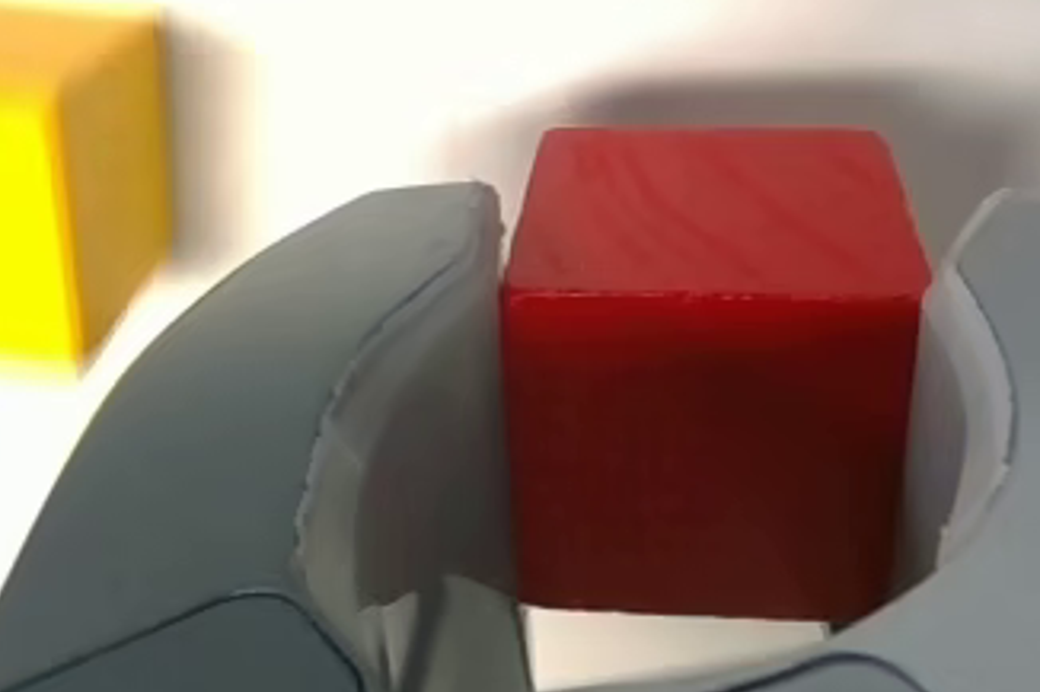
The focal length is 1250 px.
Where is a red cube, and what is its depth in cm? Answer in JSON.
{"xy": [709, 361], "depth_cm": 11.2}
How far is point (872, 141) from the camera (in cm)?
13.8
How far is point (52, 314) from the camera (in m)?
0.163
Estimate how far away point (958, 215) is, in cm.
18.4
